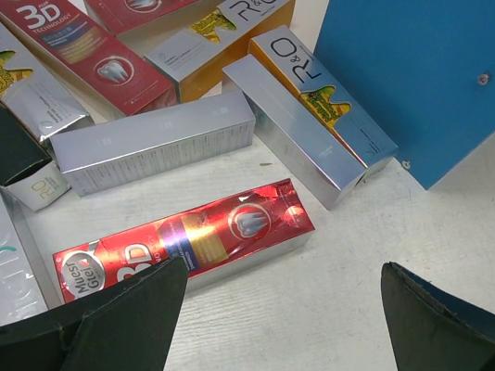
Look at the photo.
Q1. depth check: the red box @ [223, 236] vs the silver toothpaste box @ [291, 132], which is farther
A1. The silver toothpaste box.

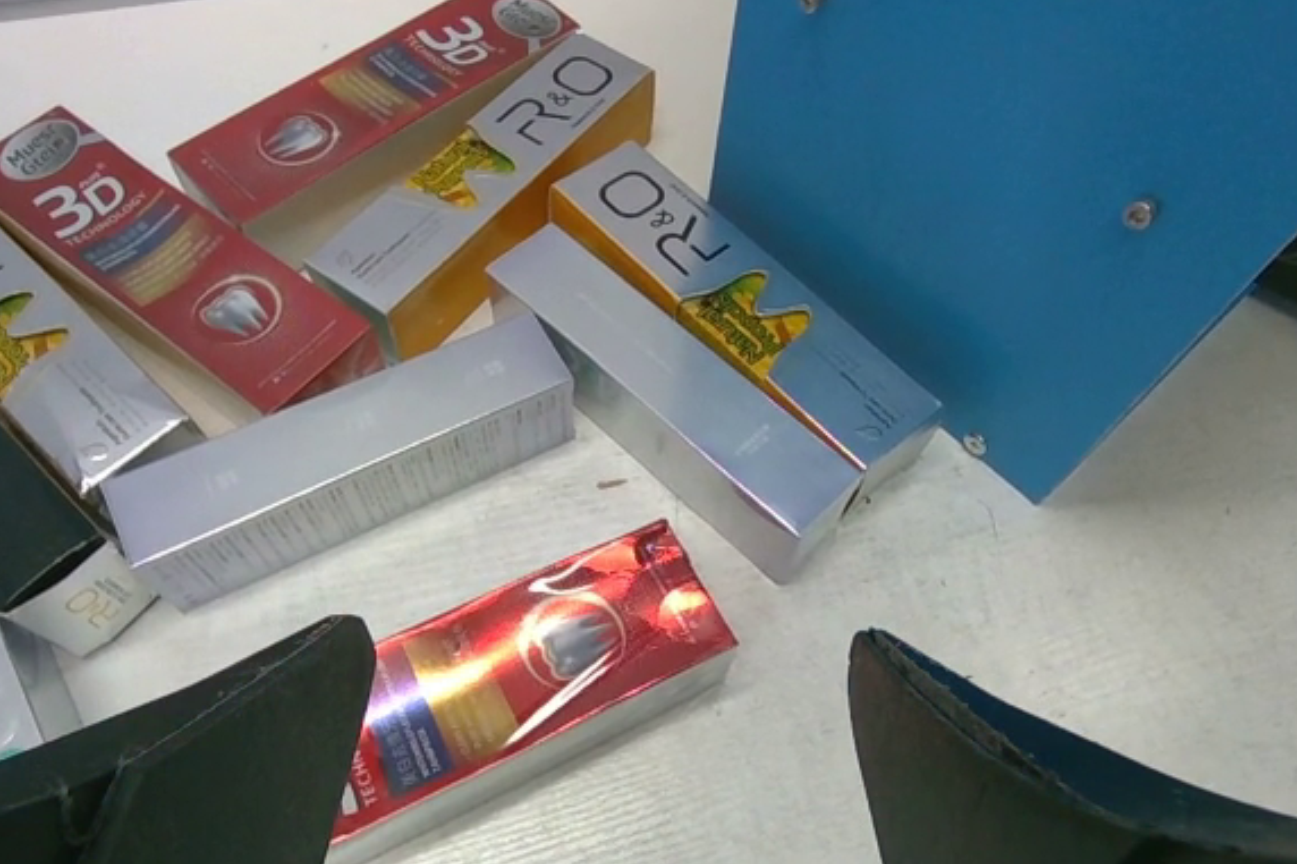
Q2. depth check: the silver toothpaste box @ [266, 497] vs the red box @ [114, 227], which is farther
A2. The red box.

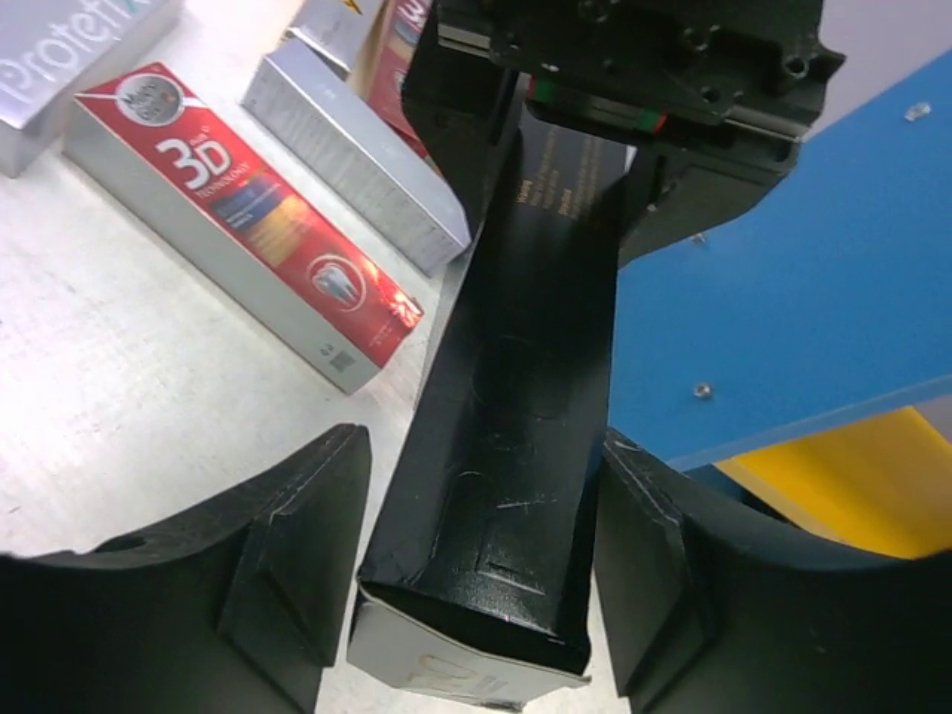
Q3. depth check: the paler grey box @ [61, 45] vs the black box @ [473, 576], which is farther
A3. The paler grey box.

